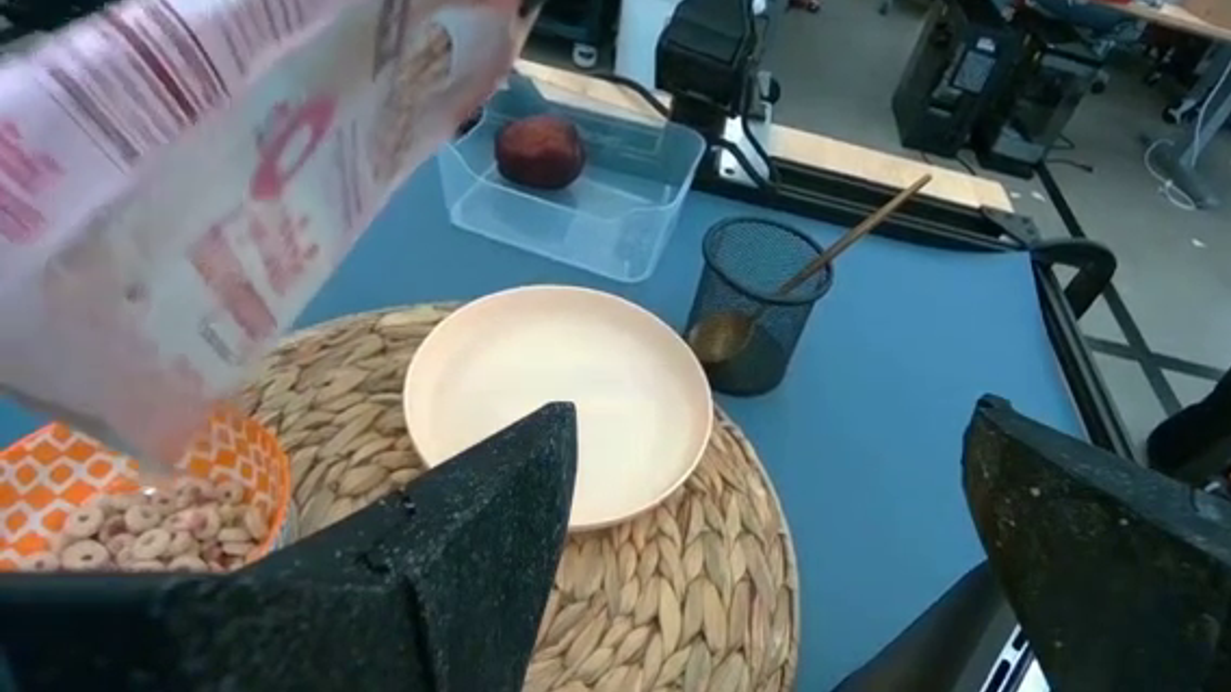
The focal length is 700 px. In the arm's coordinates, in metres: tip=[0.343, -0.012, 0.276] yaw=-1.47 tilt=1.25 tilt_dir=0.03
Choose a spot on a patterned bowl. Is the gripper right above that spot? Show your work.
Patterned bowl: at (161, 497)
Where the gripper would land: below the image
Error right in the image ≈ -0.212 m
Error up in the image ≈ 0.115 m
Image right, in the arm's axes = (cos(yaw), sin(yaw)) = (cos(-1.47), sin(-1.47)) = (0.101, -0.995)
Image up, in the arm's axes = (-sin(yaw), cos(yaw)) = (0.995, 0.101)
Move = error right * image right + error up * image up = -0.212 * (0.101, -0.995) + 0.115 * (0.995, 0.101) = (0.093, 0.223) m
New position = tip + move = (0.343, -0.012) + (0.093, 0.223) = (0.436, 0.211) m
Length of the move = sqrt(0.093^2 + 0.223^2) = 0.242 m
Lined up (within 0.02 m)? 0.242 >= 0.02, so no
